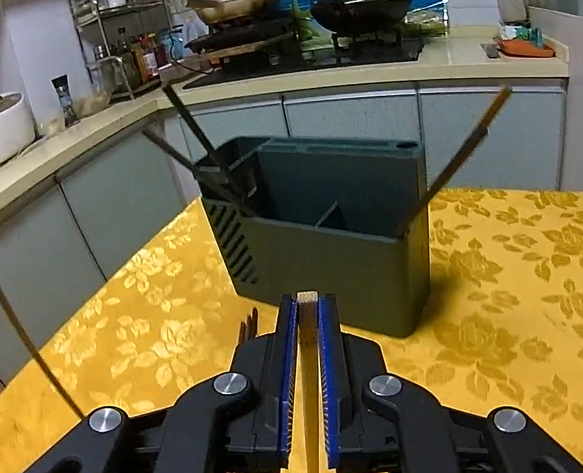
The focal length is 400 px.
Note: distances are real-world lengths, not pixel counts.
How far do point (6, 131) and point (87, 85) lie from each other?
1.536ft

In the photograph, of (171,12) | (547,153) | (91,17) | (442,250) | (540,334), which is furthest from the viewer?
(171,12)

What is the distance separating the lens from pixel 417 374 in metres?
0.313

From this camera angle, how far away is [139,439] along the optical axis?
6.6 cm

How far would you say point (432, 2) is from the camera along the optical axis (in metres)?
1.196

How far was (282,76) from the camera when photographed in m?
1.014

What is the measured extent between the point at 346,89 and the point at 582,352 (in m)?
0.850

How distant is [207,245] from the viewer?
56.5cm

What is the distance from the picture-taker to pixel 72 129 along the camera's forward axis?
1105 millimetres

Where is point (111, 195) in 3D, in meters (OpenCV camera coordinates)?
(-0.515, -0.110, 1.056)

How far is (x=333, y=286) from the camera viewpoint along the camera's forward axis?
14.08 inches

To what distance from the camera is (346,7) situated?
3.103 feet

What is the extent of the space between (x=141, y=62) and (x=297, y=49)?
0.620 meters

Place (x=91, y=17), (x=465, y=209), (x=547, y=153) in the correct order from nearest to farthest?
(x=465, y=209), (x=547, y=153), (x=91, y=17)

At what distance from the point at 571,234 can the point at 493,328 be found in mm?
192

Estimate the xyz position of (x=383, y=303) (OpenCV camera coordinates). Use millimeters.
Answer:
(79, 58, 334)

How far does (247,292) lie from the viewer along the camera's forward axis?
17.39 inches

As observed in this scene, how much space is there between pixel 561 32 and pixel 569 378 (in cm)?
88.4

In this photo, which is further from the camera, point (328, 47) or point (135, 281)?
point (328, 47)

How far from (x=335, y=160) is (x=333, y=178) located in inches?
0.71

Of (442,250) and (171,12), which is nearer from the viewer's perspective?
(442,250)

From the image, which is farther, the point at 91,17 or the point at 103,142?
the point at 91,17

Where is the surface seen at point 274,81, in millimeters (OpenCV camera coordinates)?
(-48, -408, 996)
